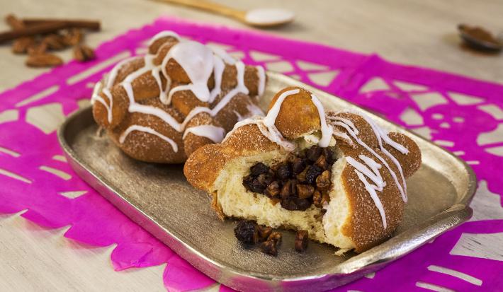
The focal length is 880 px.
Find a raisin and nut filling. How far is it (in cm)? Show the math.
Pixel: (295, 179)
Edge pixels: (246, 188), (330, 172)
Apparent size = √((330 - 246)² + (188 - 172)²) = 86 px
True size ≈ 4.1 cm
Depth = focal length · true size / apparent size = 880 · 4.1 / 86 = 42.0 cm
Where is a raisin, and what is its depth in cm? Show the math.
Pixel: (295, 203)
Edge pixels: (281, 202), (310, 204)
Apparent size = √((310 - 281)² + (204 - 202)²) = 29 px
True size ≈ 1.4 cm
Depth = focal length · true size / apparent size = 880 · 1.4 / 29 = 42.5 cm
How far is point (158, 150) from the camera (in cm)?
47.8
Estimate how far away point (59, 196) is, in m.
0.466
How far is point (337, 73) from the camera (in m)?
0.623
